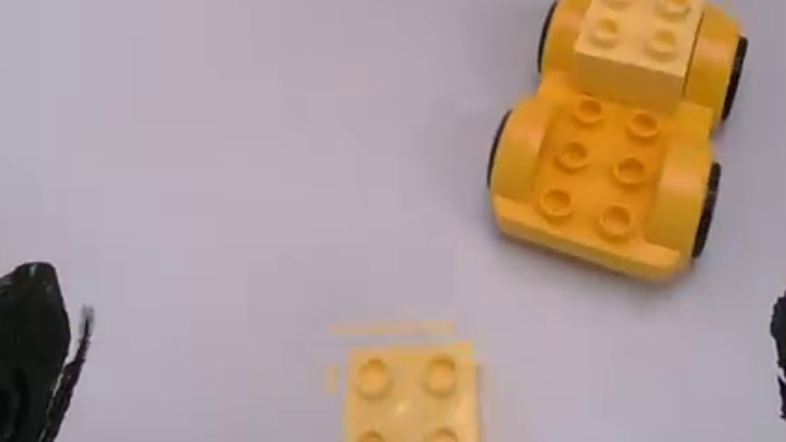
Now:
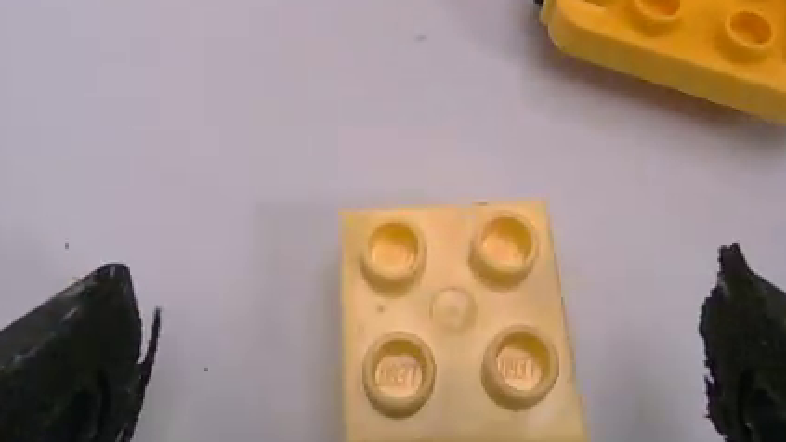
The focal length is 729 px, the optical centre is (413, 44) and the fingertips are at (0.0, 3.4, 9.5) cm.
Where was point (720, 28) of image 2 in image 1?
[597, 219]
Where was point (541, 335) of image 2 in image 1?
[458, 431]
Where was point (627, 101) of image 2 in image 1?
[554, 262]
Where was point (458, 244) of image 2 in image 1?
[412, 373]
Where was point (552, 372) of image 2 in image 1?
out of view
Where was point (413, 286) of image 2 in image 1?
[385, 398]
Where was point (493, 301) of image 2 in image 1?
[430, 410]
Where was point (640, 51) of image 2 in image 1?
[547, 235]
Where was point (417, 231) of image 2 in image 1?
[387, 364]
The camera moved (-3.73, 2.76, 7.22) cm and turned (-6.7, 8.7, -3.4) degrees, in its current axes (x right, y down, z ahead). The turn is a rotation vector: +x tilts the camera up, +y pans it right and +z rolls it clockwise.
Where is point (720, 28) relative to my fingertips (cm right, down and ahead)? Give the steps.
Same point in image 1: (597, 219)
Lens distortion: small
Without the rotation = (597, 219) rotated by (6.7, -8.7, 3.4) degrees = (472, 134)
Shift in x = 472 - 720 = -248 px
Pixels from centre = 472 - 413 = 59 px
Depth = (focal length × move right - pixels from centre × move ahead) / shift = (729 × (-3.73) - 59 × 7.22) / (-248) = (-2719.17 - 425.98) / (-248) = -3145.15 / (-248) = 12.7 cm
Right of the camera = (x - centre x) × depth / focal length = (720 - 413) × 12.7 / 729 = 5.3 cm
Down from the camera = (y - centre y) × depth / focal length = (28 - 44) × 12.7 / 729 = -0.3 cm
Offset = (right, down, depth) - fingertips = (5.3, -0.3, 12.7) - (0.0, 3.4, 9.5) = (5.3, -3.7, 3.2) cm
Between the fingers? no
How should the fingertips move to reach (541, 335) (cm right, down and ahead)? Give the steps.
Same point in image 1: (458, 431)
Lens distortion: small
Without the rotation = (458, 431) rotated by (6.7, -8.7, 3.4) degrees = (328, 328)
Shift in x = 328 - 541 = -213 px
Pixels from centre = 328 - 413 = -85 px
Depth = (focal length × move right - pixels from centre × move ahead) / shift = (729 × (-3.73) - (-85) × 7.22) / (-213) = (-2719.17 - (-613.7)) / (-213) = -2105.47 / (-213) = 9.9 cm
Right of the camera = (x - centre x) × depth / focal length = (541 - 413) × 9.9 / 729 = 1.7 cm
Down from the camera = (y - centre y) × depth / focal length = (335 - 44) × 9.9 / 729 = 4.0 cm
Offset = (right, down, depth) - fingertips = (1.7, 4.0, 9.9) - (0.0, 3.4, 9.5) = (1.7, 0.6, 0.4) cm
Between the fingers? yes
